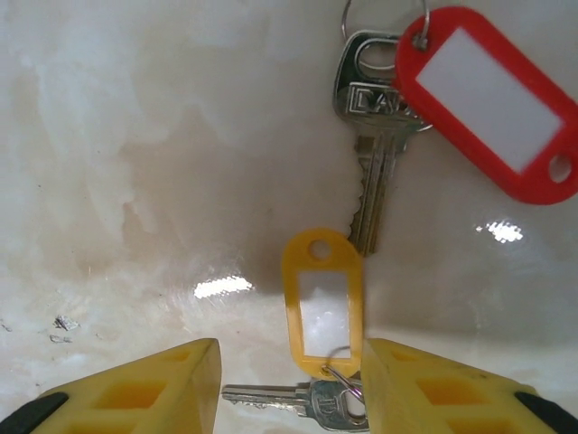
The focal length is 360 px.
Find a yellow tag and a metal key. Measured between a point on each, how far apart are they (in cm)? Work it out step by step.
Yellow tag: at (320, 252), depth: about 9.7 cm
Metal key: at (321, 401), depth: about 11.7 cm
Gap in the image plane: about 5.1 cm
Depth gap = 11.7 - 9.7 = 2.0 cm
Straight-line distance = sqrt(gap in the image plane^2 + depth gap^2) = sqrt(5.1^2 + 2.0^2) = 5.5 cm
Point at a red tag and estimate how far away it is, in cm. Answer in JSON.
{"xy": [472, 85], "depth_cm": 7.1}
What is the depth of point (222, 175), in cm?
9.7
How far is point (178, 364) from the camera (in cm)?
7.5
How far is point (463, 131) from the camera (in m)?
0.072
